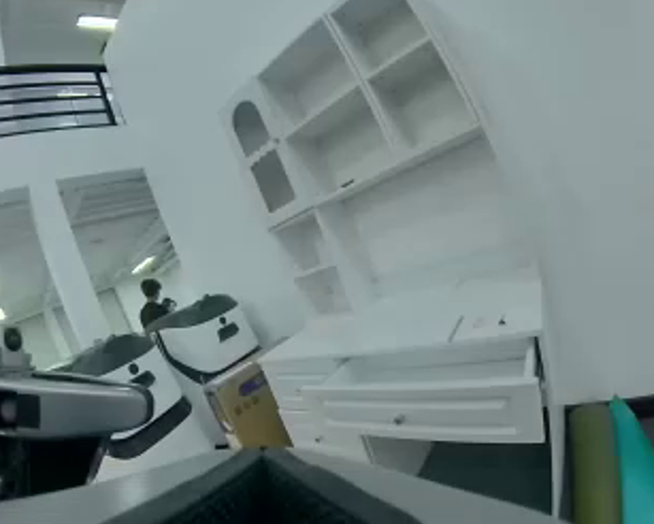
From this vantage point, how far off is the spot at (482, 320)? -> 84.6 cm
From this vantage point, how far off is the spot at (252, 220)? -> 189.1 cm
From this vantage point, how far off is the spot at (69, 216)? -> 260.1 cm
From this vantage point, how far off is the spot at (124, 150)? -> 235.1 cm
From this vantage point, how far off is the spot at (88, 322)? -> 181.3 cm
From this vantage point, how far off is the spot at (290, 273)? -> 151.8 cm
